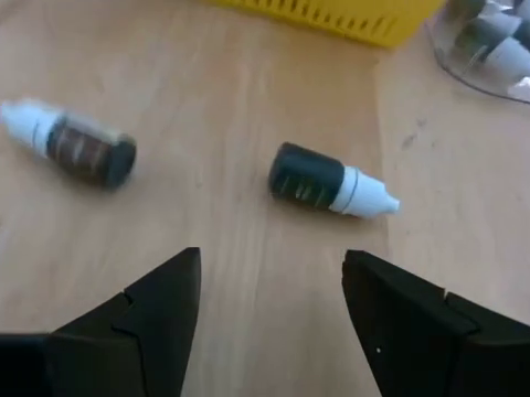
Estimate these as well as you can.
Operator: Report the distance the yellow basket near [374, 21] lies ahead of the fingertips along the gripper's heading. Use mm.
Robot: 128 mm
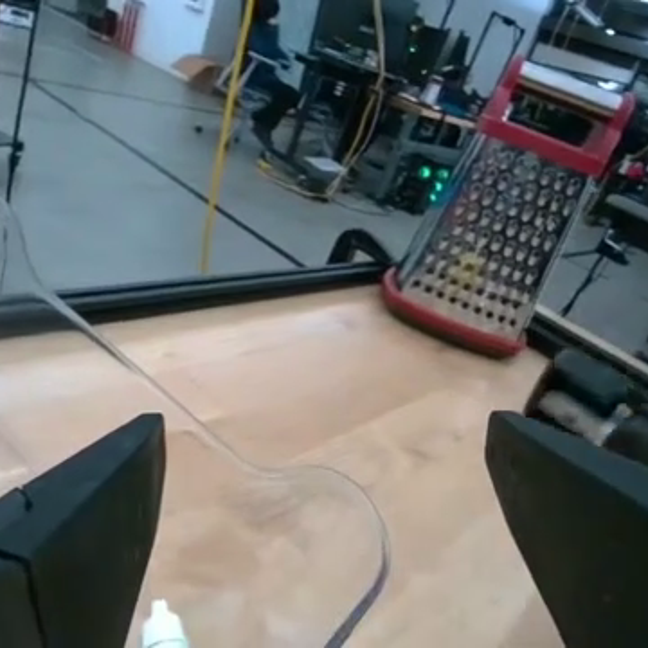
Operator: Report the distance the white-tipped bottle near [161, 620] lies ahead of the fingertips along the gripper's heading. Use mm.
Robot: 82 mm
